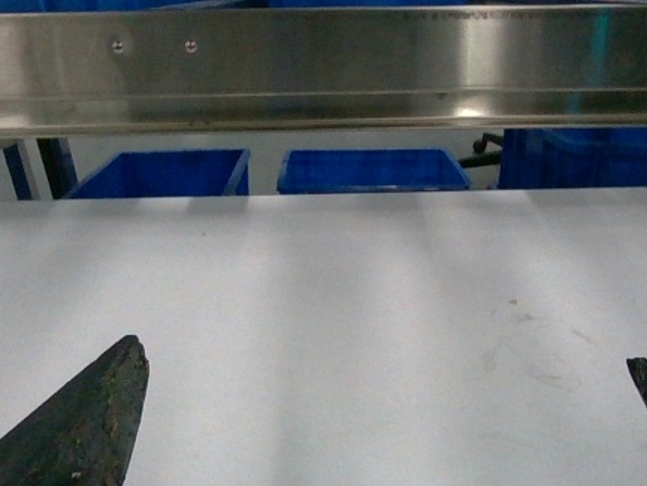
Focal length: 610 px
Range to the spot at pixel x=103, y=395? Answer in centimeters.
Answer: Approx. 8.5 cm.
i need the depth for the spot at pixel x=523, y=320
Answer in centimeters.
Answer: Approx. 42.1 cm.
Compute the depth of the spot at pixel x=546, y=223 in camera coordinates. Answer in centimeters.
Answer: Approx. 53.4 cm.
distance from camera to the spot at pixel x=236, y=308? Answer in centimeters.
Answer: Approx. 44.6 cm.
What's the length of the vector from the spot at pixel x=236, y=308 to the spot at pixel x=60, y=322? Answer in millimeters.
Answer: Approx. 124 mm.
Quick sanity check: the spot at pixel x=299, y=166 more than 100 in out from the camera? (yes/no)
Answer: No.
